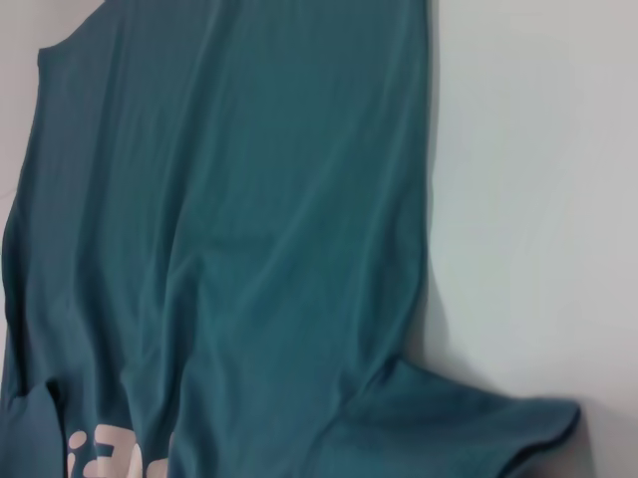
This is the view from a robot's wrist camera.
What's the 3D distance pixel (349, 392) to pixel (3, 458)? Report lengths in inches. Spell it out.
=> Fourteen inches.
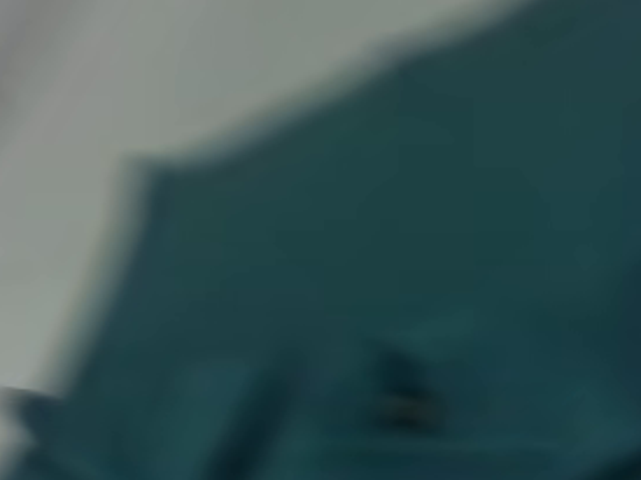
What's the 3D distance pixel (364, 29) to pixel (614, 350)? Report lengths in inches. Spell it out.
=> Fifteen inches.
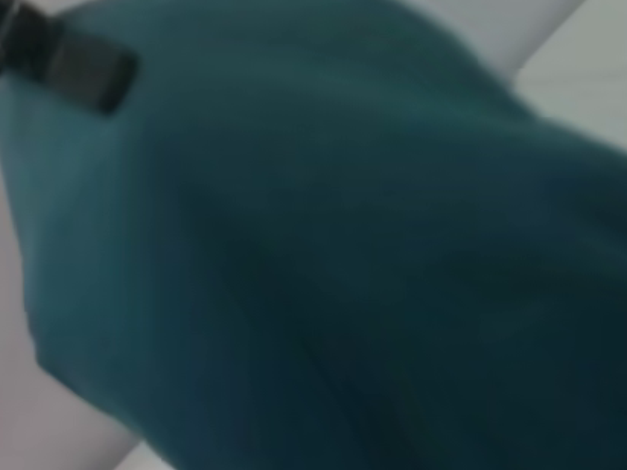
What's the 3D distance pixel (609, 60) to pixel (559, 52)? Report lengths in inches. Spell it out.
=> Four inches.
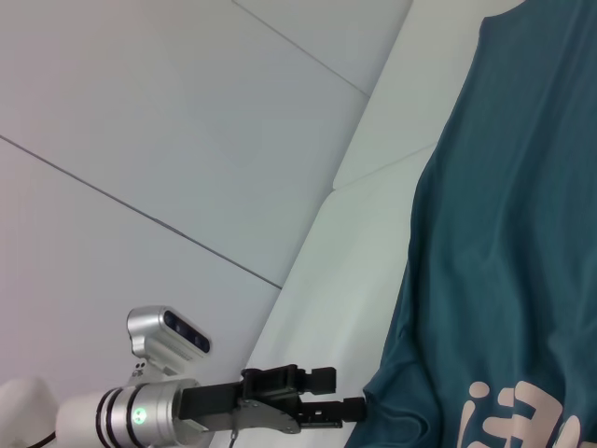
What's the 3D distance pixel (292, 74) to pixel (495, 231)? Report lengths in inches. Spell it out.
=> Twenty-five inches.
